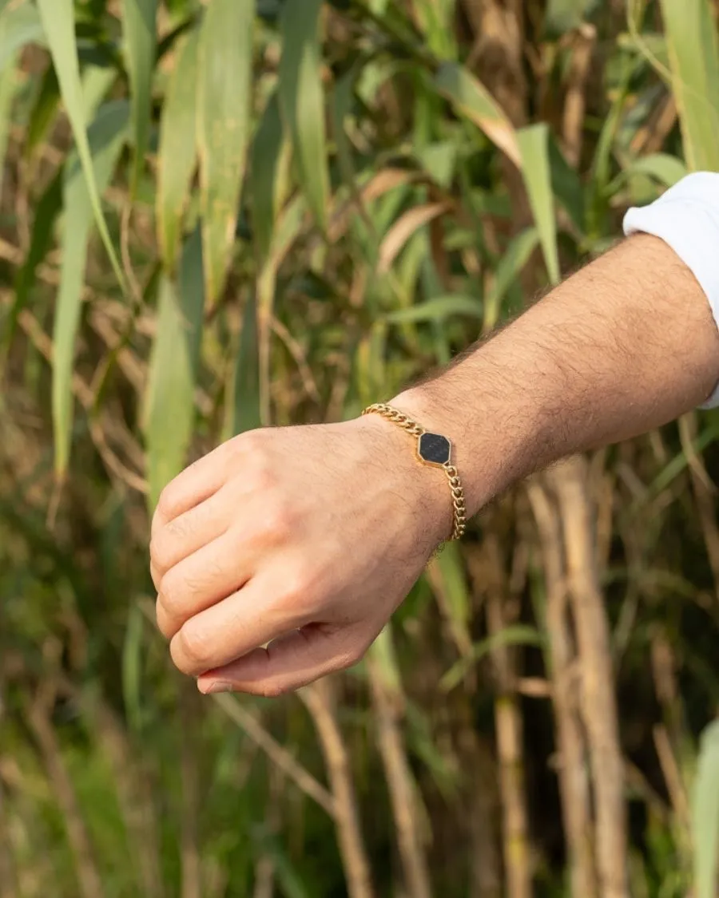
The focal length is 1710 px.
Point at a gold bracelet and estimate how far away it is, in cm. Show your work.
Position in the image: (432, 458)
Endpoints: (380, 402), (465, 530)
Span in pixels = √((465 − 380)² + (530 − 402)²) = 154 px
Real span ≈ 6.5 cm
Distance from the camera = focal length × real span ÷ span in pixels = 1710 × 6.5 ÷ 154 = 72.2 cm
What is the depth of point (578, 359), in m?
0.78
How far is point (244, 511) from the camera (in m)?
0.68
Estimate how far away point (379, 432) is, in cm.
72.6
